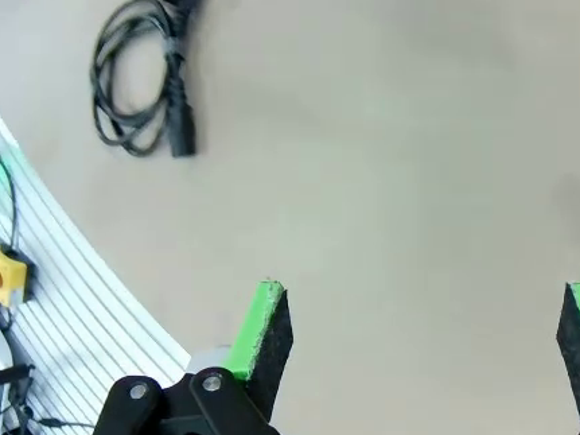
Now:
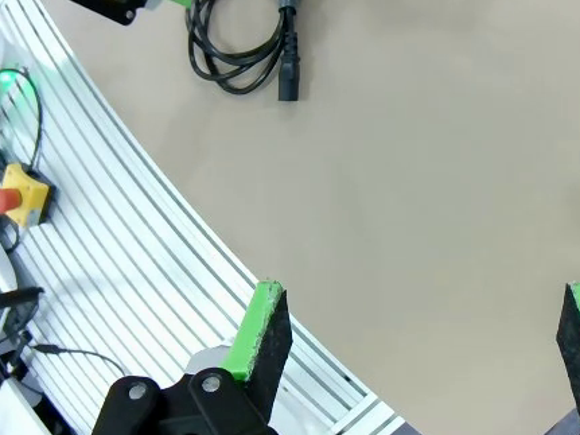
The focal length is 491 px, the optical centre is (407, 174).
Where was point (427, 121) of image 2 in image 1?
[330, 156]
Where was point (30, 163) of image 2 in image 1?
[10, 243]
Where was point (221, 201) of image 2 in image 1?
[142, 270]
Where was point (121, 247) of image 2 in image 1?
[96, 319]
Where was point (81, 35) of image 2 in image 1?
[13, 115]
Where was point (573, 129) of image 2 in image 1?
[508, 137]
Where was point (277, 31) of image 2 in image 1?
[166, 81]
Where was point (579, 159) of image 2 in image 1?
[520, 173]
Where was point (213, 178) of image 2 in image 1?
[132, 247]
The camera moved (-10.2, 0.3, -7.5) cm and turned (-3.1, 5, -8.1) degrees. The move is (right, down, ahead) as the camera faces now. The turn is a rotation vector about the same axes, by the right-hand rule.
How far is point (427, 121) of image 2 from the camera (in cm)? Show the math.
In image 1: (330, 156)
Lens distortion: small
Without the rotation = (330, 156) rotated by (3.1, -5, 8.1) degrees = (290, 115)
Disparity in x = 290 − 427 = -137 px
Pixels from centre = 290 − 407 = -117 px
Depth = (focal length × move right − pixels from centre × move ahead) ÷ disparity = (491 × (-10.2) − (-117) × (-7.5)) ÷ (-137) = (-5008.2 − 877.5) ÷ (-137) = -5885.7 ÷ (-137) = 43.0 cm
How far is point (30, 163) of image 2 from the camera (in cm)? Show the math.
In image 1: (10, 243)
Lens distortion: too large to triangulate
Depth ≈ 63.7 cm
